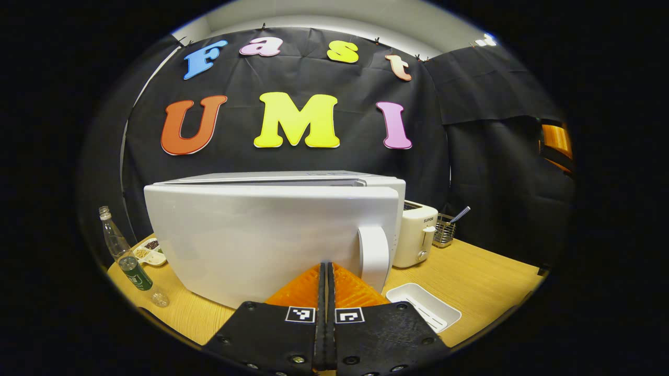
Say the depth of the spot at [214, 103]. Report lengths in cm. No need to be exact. approx. 45 cm
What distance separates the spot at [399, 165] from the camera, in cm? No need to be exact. approx. 72 cm
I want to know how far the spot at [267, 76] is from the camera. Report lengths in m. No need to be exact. approx. 0.53 m
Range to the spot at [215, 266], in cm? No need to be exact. approx. 13 cm
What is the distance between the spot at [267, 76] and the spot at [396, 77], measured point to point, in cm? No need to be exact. approx. 71 cm
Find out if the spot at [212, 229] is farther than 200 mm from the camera no
